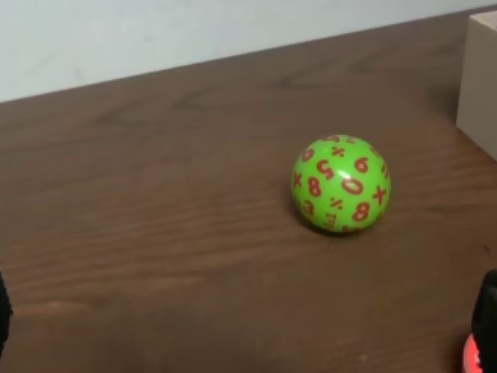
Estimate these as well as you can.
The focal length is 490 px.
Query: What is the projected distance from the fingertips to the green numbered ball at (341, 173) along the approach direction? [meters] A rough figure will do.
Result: 0.19 meters
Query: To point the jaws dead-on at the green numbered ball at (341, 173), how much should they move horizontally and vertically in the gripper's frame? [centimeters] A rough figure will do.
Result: 7 centimeters to the right, then 9 centimeters down
